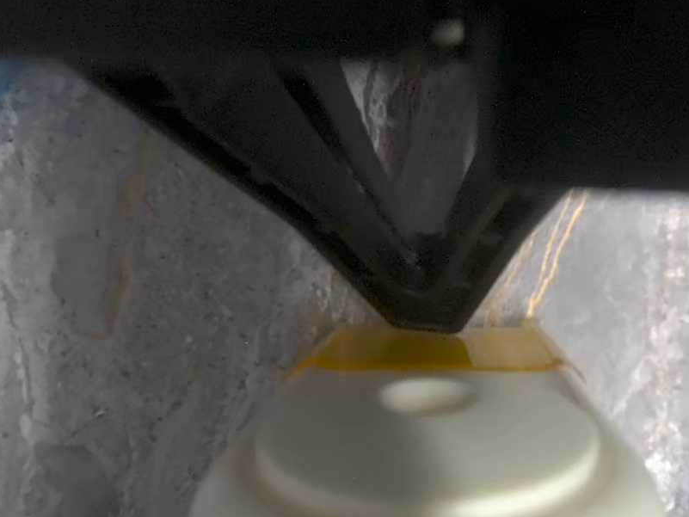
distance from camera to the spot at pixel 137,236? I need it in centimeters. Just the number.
13.5
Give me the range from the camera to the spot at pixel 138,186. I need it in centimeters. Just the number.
13.4
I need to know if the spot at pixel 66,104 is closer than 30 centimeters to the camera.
Yes.
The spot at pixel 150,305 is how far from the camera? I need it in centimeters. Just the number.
13.6
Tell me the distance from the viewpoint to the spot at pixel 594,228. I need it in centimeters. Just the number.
11.4
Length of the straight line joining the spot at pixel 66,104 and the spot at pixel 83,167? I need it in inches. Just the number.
0.5
